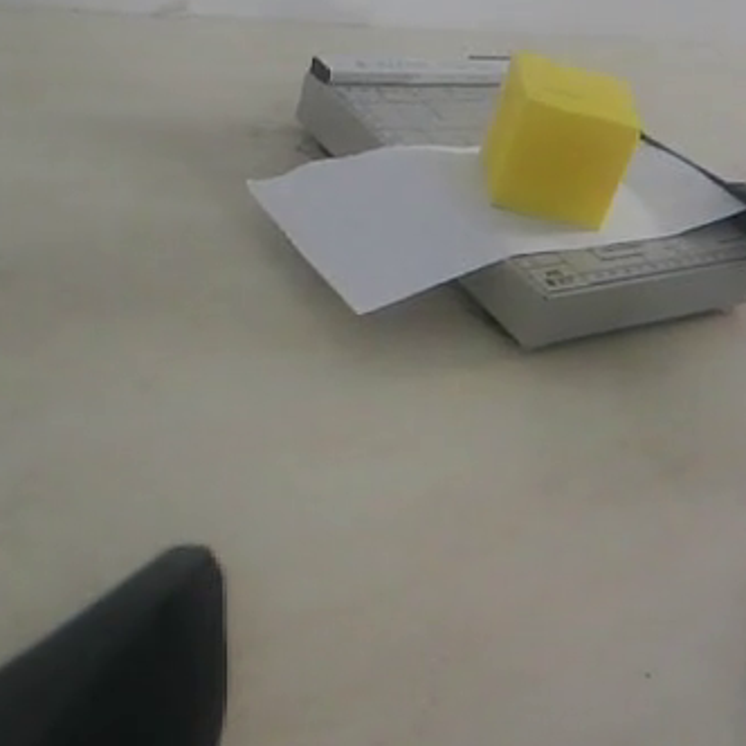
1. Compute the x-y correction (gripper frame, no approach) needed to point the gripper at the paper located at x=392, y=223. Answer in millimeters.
45 mm to the left / 42 mm down
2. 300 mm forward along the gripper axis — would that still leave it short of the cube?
Yes
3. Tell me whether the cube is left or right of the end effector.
Right
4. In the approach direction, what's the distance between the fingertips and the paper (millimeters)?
410 mm
